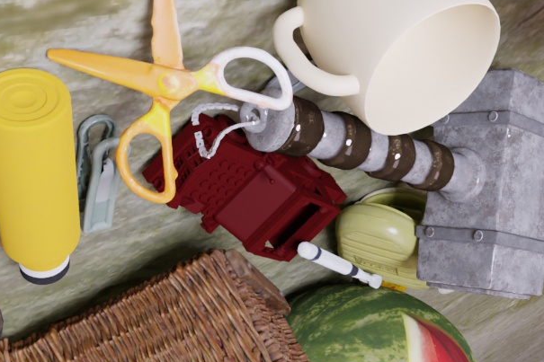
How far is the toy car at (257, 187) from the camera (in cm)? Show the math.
Edges: (173, 136), (333, 219)
Actual size across the line of sight ≈ 12.7 cm
Size in pixels = sqrt((333 - 173)^2 + (219 - 136)^2) = 180 px
Focal length ≈ 830 px
Depth = focal length * actual size / size in pixels = 830 * 12.7 / 180 = 58.6 cm
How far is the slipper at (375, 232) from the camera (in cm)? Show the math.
Edges: (400, 186), (400, 291)
Actual size across the line of sight ≈ 9.4 cm
Size in pixels = 291 - 186 = 105 px
Depth = focal length * actual size / size in pixels = 830 * 9.4 / 105 = 74.3 cm
